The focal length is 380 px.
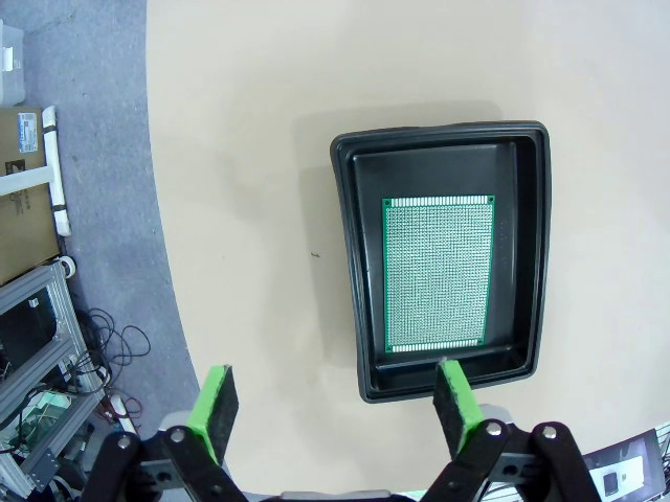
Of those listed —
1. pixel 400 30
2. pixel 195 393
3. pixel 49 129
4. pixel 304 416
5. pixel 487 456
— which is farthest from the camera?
pixel 195 393

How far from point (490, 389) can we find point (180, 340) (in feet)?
4.002

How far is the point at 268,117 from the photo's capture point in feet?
0.764

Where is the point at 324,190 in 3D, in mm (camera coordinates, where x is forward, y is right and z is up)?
(248, -8, 43)

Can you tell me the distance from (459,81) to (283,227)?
15.6cm

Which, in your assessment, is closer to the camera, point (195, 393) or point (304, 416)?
point (304, 416)

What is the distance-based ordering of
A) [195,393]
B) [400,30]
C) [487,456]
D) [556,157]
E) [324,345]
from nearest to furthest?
1. [487,456]
2. [400,30]
3. [556,157]
4. [324,345]
5. [195,393]

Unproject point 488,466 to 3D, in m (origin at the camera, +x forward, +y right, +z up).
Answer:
(0.087, 0.042, -0.058)

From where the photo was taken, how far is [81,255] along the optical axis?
1185mm

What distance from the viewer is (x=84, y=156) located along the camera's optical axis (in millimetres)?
1071

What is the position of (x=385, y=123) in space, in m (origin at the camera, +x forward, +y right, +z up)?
(0.233, 0.033, 0.086)

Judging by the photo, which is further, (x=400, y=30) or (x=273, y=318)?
(x=273, y=318)

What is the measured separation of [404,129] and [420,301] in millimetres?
126

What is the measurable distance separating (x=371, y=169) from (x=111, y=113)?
1168mm

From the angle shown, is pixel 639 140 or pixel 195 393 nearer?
pixel 639 140

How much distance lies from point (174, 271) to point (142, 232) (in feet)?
3.370

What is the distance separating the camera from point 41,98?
100.1 centimetres

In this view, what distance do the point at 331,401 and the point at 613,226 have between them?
280mm

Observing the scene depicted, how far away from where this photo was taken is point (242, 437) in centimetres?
32.3

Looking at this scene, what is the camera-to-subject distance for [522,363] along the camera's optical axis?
0.259 m

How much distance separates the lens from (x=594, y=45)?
20.5 cm

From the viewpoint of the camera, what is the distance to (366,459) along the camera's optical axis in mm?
329

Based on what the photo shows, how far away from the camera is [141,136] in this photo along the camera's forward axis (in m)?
1.048
